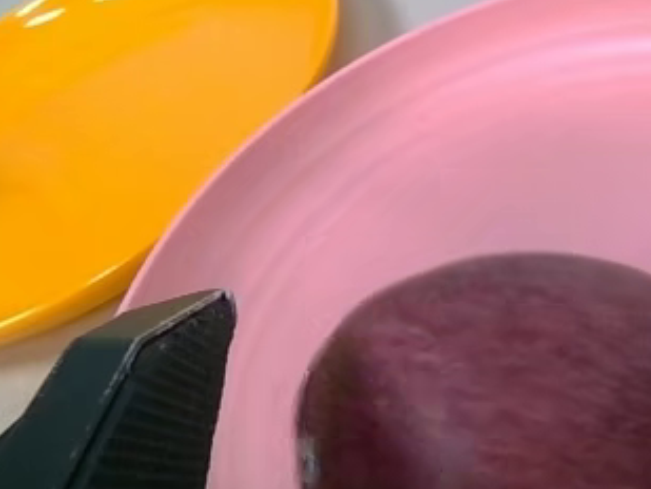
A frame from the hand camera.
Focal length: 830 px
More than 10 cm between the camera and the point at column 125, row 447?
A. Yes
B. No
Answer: B
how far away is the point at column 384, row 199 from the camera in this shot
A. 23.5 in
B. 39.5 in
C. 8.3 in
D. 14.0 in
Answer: C
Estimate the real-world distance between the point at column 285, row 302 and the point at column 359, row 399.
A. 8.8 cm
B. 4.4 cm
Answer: A
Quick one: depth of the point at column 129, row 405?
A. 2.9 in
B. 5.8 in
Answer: A
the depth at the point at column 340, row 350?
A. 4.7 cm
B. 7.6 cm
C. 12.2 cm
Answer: C
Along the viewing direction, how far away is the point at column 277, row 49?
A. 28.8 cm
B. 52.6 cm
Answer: A
